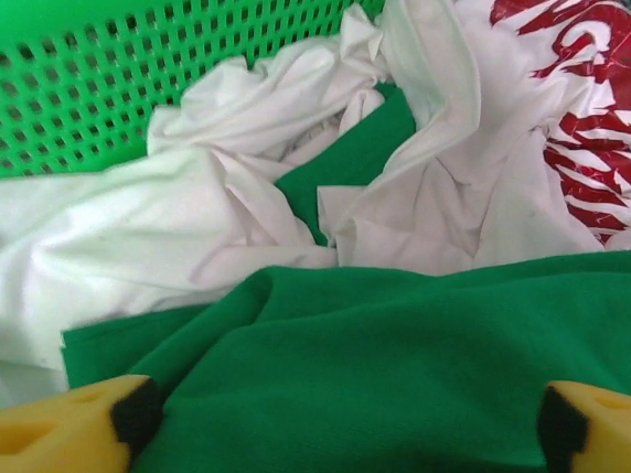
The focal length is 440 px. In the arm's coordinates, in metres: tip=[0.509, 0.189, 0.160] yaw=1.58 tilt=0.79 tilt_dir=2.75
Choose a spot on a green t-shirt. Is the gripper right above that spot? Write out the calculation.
Green t-shirt: at (420, 371)
Spot straight below the gripper: (349, 400)
Offset right in the picture ≈ 0.016 m
Offset up in the picture ≈ 0.007 m
Picture right, in the arm's axes = (cos(yaw), sin(yaw)) = (cos(1.58), sin(1.58)) = (-0.009, 1.000)
Picture up, in the arm's axes = (-sin(yaw), cos(yaw)) = (-1.000, -0.009)
Move = offset right × picture right + offset up × picture up = 0.016 × (-0.009, 1.000) + 0.007 × (-1.000, -0.009) = (-0.007, 0.016) m
Goal = tip + move = (0.509, 0.189) + (-0.007, 0.016) = (0.502, 0.205) m
Length of the move = √((-0.007)² + 0.016²) = 0.017 m
Lined up (within 0.02 m)? 0.017 < 0.02, so yes
